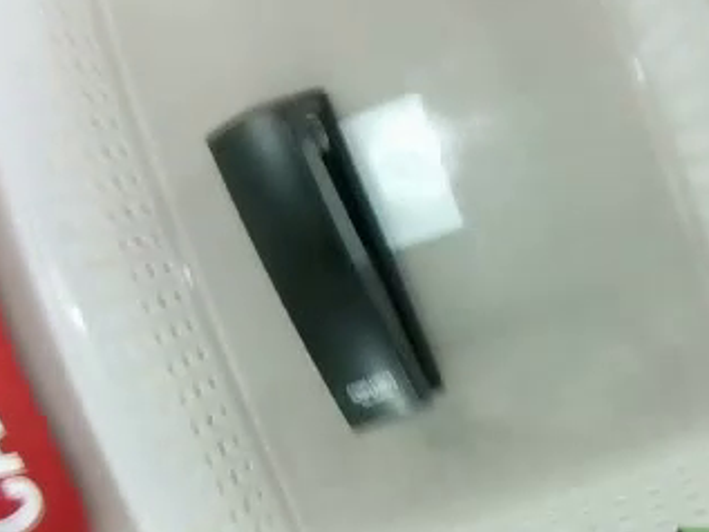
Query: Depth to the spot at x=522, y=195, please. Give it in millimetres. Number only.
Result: 284
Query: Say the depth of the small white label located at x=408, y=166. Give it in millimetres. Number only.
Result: 292
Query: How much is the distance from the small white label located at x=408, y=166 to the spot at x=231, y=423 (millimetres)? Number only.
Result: 119
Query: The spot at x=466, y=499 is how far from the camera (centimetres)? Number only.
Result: 29.9
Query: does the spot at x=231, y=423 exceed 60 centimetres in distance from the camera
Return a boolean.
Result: false
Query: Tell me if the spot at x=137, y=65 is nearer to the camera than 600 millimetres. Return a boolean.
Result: true
